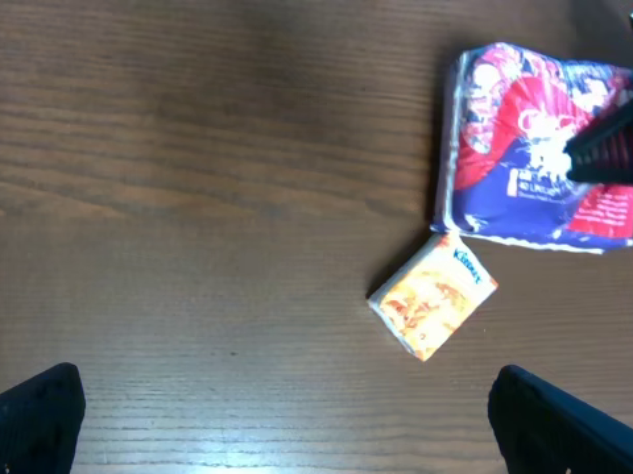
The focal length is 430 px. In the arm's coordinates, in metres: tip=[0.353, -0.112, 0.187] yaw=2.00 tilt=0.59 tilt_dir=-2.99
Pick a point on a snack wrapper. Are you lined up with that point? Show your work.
Snack wrapper: pixel (429, 298)
Going straight down, the gripper lands at: (229, 320)
Error right in the picture ≈ 0.128 m
Error up in the picture ≈ 0.016 m
Picture right, in the arm's axes = (cos(yaw), sin(yaw)) = (cos(2.00), sin(2.00)) = (-0.416, 0.909)
Picture up, in the arm's axes = (-sin(yaw), cos(yaw)) = (-0.909, -0.416)
Move = error right × picture right + error up × picture up = 0.128 × (-0.416, 0.909) + 0.016 × (-0.909, -0.416) = (-0.068, 0.110) m
Goal = tip + move = (0.353, -0.112) + (-0.068, 0.110) = (0.285, -0.002) m
Distance to move = √((-0.068)² + 0.110²) = 0.129 m
Lined up (within 0.02 m)? 0.129 ≥ 0.02, so no
